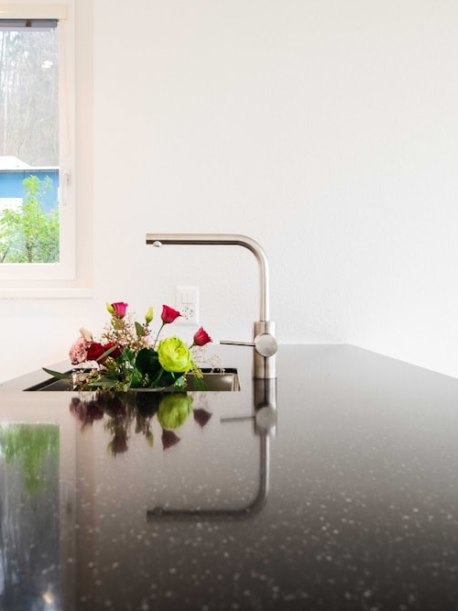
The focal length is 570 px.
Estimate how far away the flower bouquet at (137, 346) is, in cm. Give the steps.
Opposite edges: (43, 370), (202, 371)
Physical size ≈ 30.1 cm
Size in pixels = √((202 - 43)² + (371 - 370)²) = 159 px
Distance from the camera = focal length × physical size / size in pixels = 570 × 30.1 / 159 = 107.9 cm
